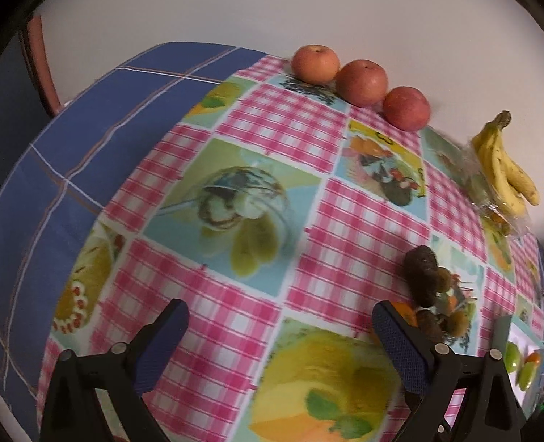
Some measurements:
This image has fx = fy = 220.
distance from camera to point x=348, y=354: 135 millimeters.
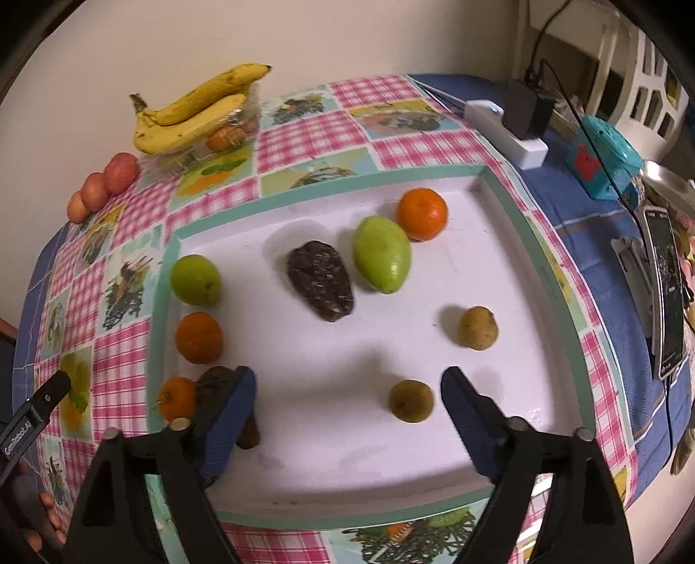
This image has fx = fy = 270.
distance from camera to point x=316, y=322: 180 millimeters.
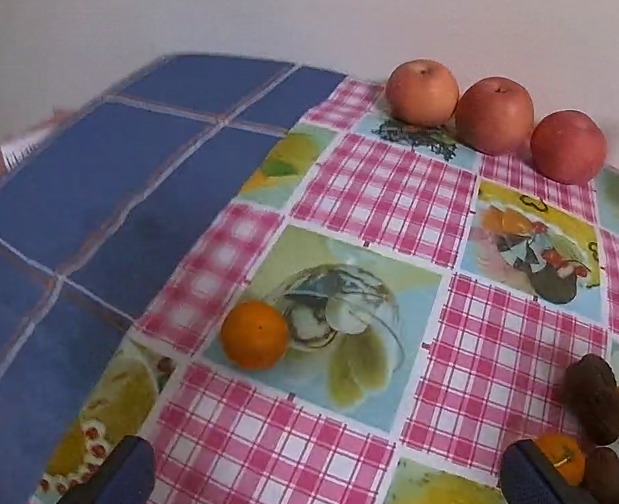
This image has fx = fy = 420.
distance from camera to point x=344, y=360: 228 millimeters.
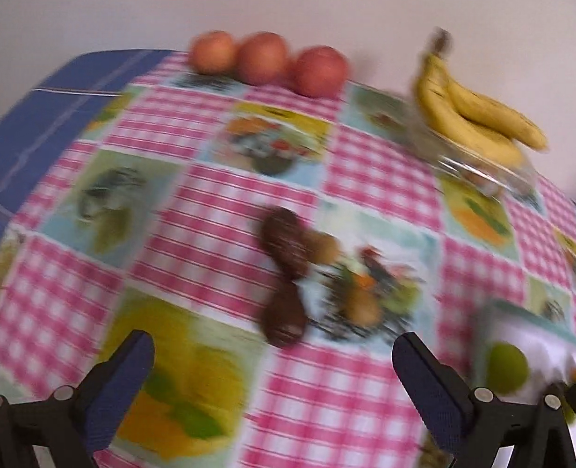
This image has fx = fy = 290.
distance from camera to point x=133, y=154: 257 millimeters.
